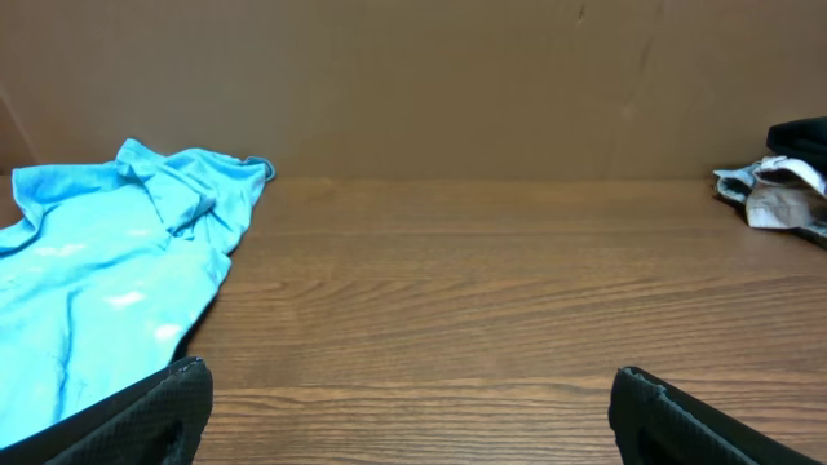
(1) Operator check: the garment located at (124, 237) left or right of TCP?
Solution: From what I can see, left.
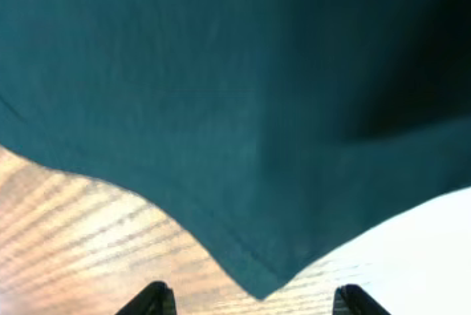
(2) Operator check: the garment located at (292, 68) left or right of TCP?
Solution: From what I can see, right.
